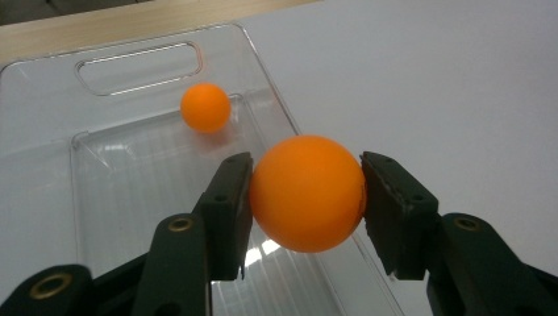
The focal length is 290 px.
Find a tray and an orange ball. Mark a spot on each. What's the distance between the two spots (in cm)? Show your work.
Tray: at (109, 167), depth ≈ 22.7 cm
Orange ball: at (204, 103), depth ≈ 21.7 cm
Offset across the image ≈ 9.3 cm
Depth offset = 22.7 - 21.7 = 1.0 cm
Straight-line distance = √(offset across the image² + depth offset²) = √(9.3² + 1.0²) = 9.4 cm
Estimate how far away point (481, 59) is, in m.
0.333
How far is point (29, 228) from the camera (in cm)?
19.9
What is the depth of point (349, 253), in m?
0.209
